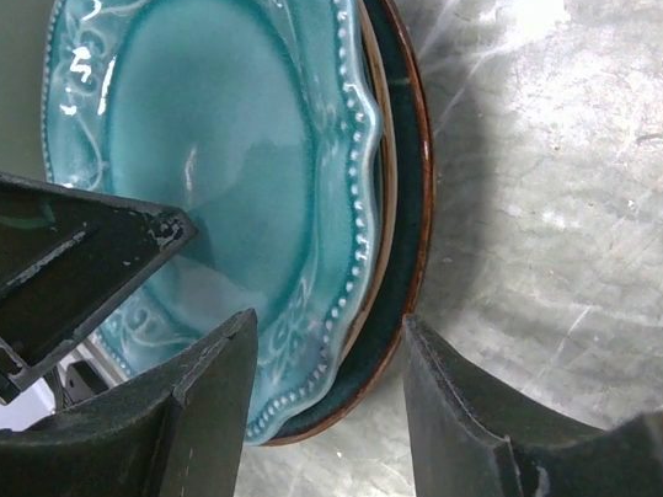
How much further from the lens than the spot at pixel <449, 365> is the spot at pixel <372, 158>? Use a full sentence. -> Measured from the camera, the spot at pixel <372, 158> sits behind the spot at pixel <449, 365> by 3.6 cm.
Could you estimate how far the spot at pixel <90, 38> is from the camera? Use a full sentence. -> Along the camera's viewing axis, the spot at pixel <90, 38> is 23.1 cm out.
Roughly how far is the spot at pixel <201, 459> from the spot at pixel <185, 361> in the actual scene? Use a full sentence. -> distance from the spot at pixel <201, 459> to the spot at pixel <185, 361> is roughly 2.0 cm
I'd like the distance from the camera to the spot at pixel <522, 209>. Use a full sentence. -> The spot at pixel <522, 209> sits 15.8 cm from the camera.
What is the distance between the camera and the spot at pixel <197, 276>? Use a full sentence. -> The image puts the spot at pixel <197, 276> at a depth of 21.9 cm.
